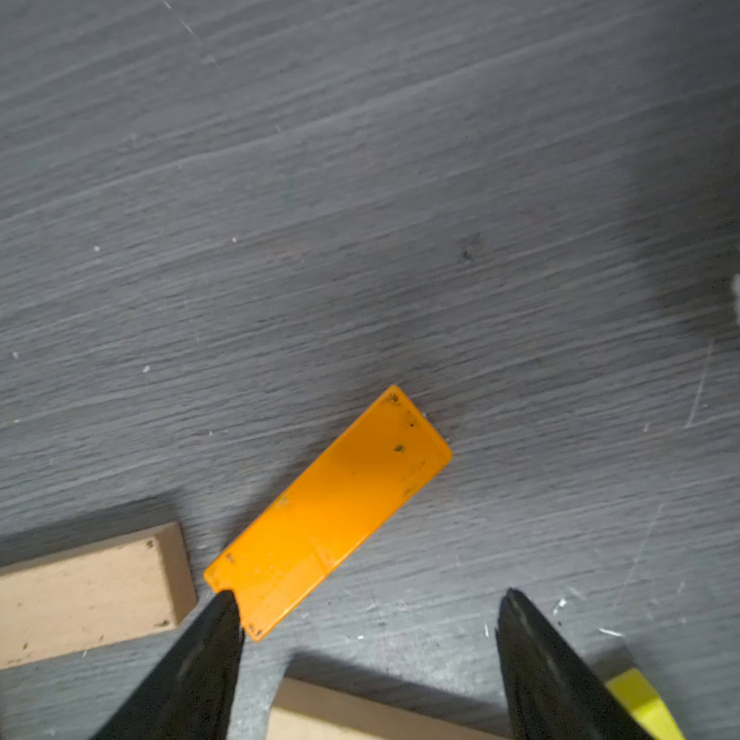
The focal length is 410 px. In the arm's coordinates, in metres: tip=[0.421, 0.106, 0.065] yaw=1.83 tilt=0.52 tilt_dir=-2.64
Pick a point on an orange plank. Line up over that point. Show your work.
Orange plank: pixel (392, 451)
Spot straight below the gripper: (402, 534)
Gap right in the picture ≈ -0.002 m
Gap up in the picture ≈ 0.028 m
Picture right, in the arm's axes = (cos(yaw), sin(yaw)) = (cos(1.83), sin(1.83)) = (-0.256, 0.967)
Picture up, in the arm's axes = (-sin(yaw), cos(yaw)) = (-0.967, -0.256)
Move = gap right · picture right + gap up · picture up = -0.002 · (-0.256, 0.967) + 0.028 · (-0.967, -0.256) = (-0.027, -0.009) m
New position = tip + move = (0.421, 0.106) + (-0.027, -0.009) = (0.394, 0.097) m
Distance to move = √((-0.027)² + (-0.009)²) = 0.028 m
Lined up before moving (within 0.02 m)? 0.028 ≥ 0.02, so no
